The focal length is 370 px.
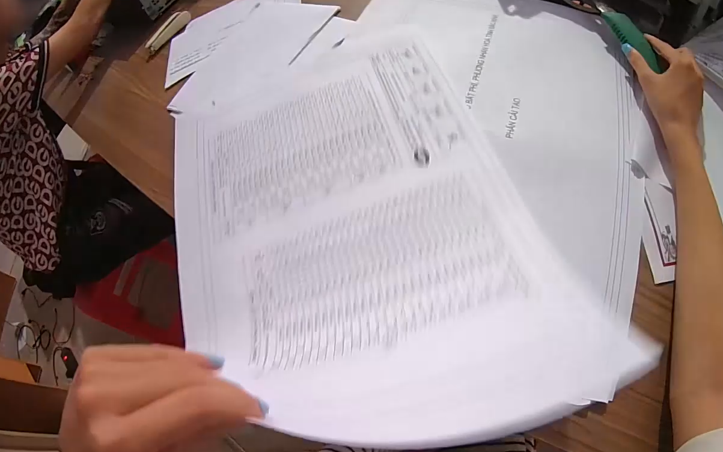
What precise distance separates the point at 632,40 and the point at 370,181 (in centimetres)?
31.5

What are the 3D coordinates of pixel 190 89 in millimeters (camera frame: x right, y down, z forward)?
(-226, -177, 423)

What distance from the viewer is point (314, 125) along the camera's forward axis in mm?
342

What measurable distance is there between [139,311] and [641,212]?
1312mm

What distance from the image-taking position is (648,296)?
217 millimetres

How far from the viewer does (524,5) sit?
367mm

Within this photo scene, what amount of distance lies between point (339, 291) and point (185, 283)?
0.156m

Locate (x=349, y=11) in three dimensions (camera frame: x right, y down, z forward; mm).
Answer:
(-22, -271, 414)

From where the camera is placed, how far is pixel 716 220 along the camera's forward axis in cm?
18.8

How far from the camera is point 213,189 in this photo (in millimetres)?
347

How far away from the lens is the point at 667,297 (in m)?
0.213

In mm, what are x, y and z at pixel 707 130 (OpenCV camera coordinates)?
(341, -104, 241)

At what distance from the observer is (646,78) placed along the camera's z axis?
0.828 feet

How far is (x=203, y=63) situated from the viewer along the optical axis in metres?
0.443

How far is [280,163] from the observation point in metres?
0.335
